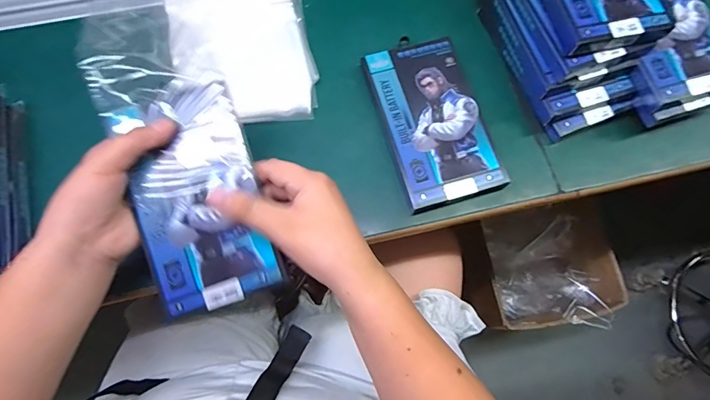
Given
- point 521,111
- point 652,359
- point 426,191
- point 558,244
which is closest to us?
point 426,191

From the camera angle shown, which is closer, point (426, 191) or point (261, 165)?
point (261, 165)

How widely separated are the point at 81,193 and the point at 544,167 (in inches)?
15.47

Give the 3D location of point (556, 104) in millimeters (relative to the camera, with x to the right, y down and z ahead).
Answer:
(188, -89, 389)

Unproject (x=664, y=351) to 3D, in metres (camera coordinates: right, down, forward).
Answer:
(0.755, 0.370, 1.014)

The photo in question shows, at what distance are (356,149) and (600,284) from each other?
2.091 ft

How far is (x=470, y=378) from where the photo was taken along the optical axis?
0.31 meters

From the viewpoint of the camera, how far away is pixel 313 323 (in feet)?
1.63

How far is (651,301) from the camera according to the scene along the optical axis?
1034mm

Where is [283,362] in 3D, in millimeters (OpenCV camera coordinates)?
(-72, 163, 418)

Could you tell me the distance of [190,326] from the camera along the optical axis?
0.50 metres

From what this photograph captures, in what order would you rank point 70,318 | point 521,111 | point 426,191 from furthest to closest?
1. point 521,111
2. point 426,191
3. point 70,318

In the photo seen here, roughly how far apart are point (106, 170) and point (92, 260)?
64 mm

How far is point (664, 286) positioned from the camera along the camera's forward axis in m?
1.02

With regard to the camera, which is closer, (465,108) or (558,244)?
(465,108)

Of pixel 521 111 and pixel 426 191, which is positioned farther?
pixel 521 111

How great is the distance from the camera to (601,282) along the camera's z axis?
0.79 m

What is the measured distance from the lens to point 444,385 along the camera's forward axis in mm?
297

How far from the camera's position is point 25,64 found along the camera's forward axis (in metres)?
0.43

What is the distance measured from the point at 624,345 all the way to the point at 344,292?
1.05 meters

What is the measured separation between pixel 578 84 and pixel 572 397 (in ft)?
3.05

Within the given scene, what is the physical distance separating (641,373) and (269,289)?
0.99 m

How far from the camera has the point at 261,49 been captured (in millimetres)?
468
